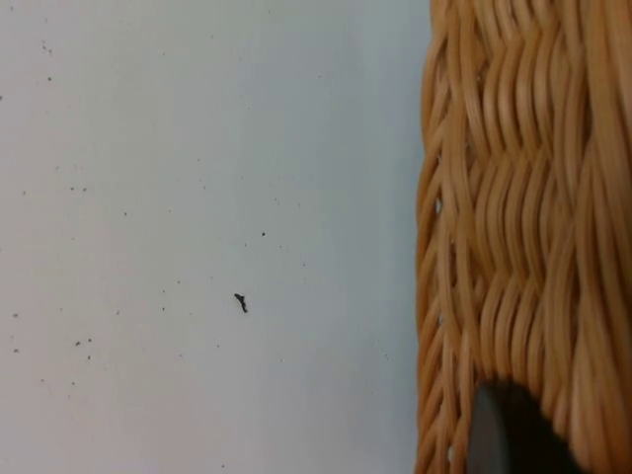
Give me the range from the camera to the small dark fleck at pixel x=241, y=302. [centimeters] Roughly is fine.
=> About 27 cm.
Guess how far pixel x=116, y=181 is from the lens. [centimeters] Roughly is fine.
=> Close to 24 cm.
Please compute the straight-line distance between the small dark fleck at pixel x=241, y=302 and pixel x=54, y=409. [centimeters] Roughly is fine.
=> approx 8 cm
